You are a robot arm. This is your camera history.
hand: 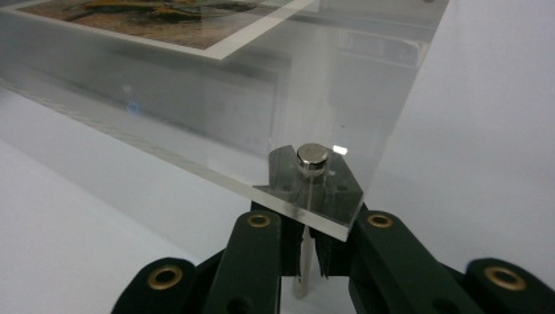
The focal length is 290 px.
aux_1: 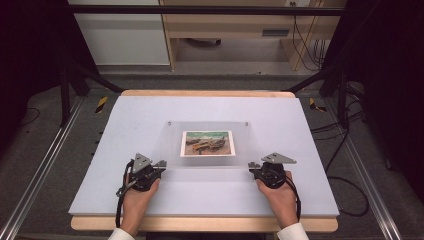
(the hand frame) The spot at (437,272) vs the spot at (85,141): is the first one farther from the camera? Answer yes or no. no
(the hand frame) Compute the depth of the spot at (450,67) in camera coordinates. approx. 17.3 centimeters
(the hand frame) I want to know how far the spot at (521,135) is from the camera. approx. 13.9 centimeters
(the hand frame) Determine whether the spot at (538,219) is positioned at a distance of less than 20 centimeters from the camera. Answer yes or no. yes
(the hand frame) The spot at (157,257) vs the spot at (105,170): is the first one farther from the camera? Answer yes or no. no
